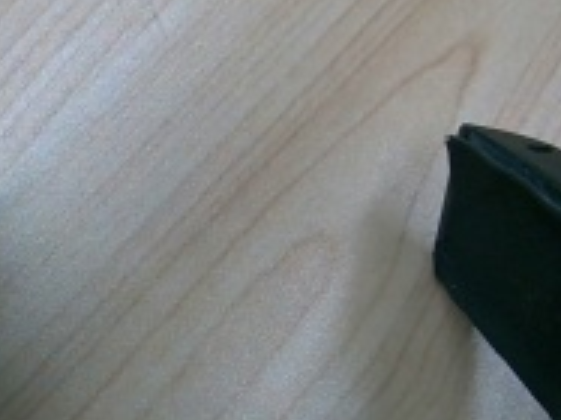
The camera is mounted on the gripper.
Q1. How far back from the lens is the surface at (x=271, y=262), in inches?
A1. 4.1

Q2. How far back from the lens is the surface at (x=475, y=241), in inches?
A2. 3.5

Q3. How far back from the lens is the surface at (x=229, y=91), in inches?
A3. 4.5

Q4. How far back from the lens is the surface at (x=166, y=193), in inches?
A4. 4.1

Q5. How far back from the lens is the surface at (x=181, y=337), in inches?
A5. 3.8

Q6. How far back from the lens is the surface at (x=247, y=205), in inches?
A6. 4.2

